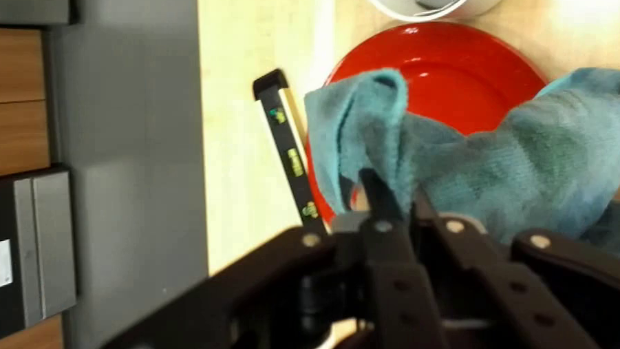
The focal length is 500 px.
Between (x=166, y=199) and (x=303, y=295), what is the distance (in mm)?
2153

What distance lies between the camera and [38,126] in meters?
2.457

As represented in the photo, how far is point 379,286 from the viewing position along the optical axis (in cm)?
9.7

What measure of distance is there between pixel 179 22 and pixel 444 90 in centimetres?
168.2

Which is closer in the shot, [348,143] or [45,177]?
[348,143]

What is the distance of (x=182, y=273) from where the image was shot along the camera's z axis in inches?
86.99

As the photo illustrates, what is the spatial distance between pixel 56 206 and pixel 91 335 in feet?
2.461

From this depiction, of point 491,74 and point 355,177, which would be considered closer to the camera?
point 355,177

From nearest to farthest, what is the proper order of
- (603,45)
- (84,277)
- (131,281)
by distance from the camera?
(603,45), (131,281), (84,277)

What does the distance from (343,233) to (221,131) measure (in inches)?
21.21

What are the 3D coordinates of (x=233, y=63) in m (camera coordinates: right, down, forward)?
(-0.095, -0.138, 0.620)

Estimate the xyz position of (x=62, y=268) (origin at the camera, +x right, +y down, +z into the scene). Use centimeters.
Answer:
(-128.5, 48.8, 261.6)

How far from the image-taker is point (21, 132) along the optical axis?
2390mm

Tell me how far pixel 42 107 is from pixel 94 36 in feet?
1.609

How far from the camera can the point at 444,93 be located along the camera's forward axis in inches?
18.83

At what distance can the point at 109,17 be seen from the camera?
7.157ft

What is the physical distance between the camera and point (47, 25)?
2.417 m

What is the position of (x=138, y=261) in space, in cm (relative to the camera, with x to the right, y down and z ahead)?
(-80.6, 41.0, 237.8)

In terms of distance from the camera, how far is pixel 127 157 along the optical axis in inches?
89.88

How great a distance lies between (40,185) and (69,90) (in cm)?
48.5

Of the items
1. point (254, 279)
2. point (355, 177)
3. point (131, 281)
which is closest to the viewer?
point (254, 279)

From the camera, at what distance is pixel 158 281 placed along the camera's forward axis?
91.02 inches

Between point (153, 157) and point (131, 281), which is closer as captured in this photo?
point (153, 157)
